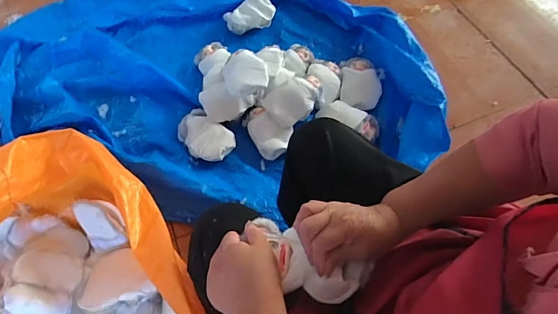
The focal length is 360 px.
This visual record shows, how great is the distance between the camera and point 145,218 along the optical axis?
724 millimetres

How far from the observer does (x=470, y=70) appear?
1.21 metres

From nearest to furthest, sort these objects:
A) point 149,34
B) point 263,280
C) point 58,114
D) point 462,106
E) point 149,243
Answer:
point 263,280 → point 149,243 → point 58,114 → point 462,106 → point 149,34

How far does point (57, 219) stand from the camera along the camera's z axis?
0.87 meters

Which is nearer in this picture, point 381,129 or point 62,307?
point 62,307

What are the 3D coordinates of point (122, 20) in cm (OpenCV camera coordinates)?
(-56.0, -48.8, 124.5)

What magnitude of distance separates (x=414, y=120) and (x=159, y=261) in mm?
761

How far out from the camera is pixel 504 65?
1210 millimetres

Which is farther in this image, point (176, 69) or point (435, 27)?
point (435, 27)

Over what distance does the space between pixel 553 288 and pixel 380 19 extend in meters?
1.10

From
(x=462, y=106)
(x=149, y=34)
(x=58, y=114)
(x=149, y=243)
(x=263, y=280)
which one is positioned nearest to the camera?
(x=263, y=280)

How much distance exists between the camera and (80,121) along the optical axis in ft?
3.36

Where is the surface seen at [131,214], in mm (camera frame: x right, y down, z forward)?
(-302, 116, 725)

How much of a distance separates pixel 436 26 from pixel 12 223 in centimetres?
144.2

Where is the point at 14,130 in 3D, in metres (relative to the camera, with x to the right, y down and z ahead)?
(-0.778, -0.078, 1.014)

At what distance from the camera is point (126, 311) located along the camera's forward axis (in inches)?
29.06

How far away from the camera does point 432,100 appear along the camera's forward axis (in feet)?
3.24

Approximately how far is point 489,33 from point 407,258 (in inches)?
44.63

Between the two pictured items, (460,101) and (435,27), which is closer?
(460,101)

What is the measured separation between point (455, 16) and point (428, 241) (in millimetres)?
1143

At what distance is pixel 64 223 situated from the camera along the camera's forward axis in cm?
88.4

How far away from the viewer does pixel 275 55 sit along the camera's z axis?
1069 mm

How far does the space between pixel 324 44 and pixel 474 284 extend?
1100mm
